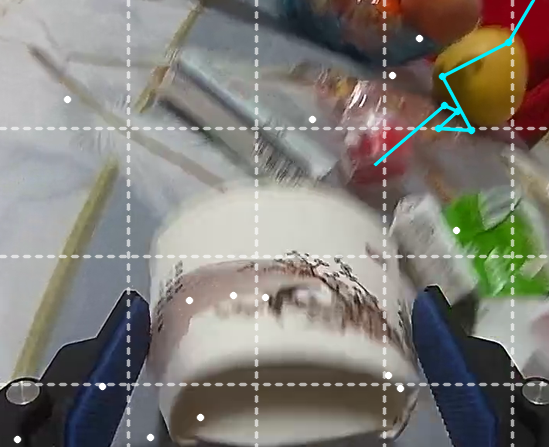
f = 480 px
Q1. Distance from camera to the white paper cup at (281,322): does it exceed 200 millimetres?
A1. No

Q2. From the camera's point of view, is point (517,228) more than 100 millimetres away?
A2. Yes

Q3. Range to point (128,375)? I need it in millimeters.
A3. 94 millimetres

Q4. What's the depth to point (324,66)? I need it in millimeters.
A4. 434 millimetres

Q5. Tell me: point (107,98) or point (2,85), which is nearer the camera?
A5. Point (2,85)

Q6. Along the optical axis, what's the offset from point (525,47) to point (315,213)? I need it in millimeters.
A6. -736 millimetres

